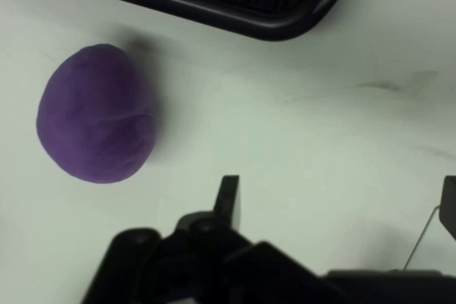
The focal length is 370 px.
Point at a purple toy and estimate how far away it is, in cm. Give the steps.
Location: (97, 115)
Opposite edges: (62, 63), (133, 174)
Span in pixels = sqrt((133 - 62)^2 + (174 - 63)^2) = 132 px
True span: about 7.7 cm
Distance = focal length * true span / span in pixels = 370 * 7.7 / 132 = 21.6 cm
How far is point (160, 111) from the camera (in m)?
0.264
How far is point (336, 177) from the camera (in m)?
0.246
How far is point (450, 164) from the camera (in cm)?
22.7
